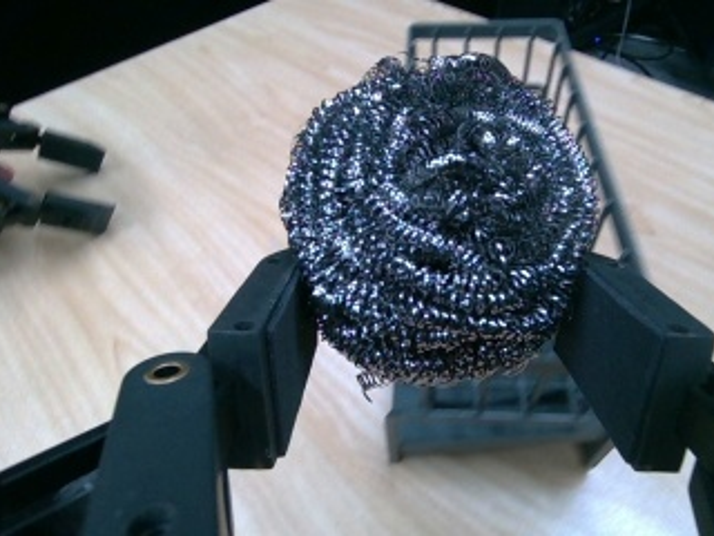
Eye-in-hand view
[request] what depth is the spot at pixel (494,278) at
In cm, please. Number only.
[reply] 8.2
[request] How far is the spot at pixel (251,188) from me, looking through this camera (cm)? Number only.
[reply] 36.9
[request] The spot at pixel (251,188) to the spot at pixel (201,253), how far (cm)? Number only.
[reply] 6.6
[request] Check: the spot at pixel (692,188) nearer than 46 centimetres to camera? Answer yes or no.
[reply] Yes
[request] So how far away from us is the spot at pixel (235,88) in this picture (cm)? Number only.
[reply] 46.6
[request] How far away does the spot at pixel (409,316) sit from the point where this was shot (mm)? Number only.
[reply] 82
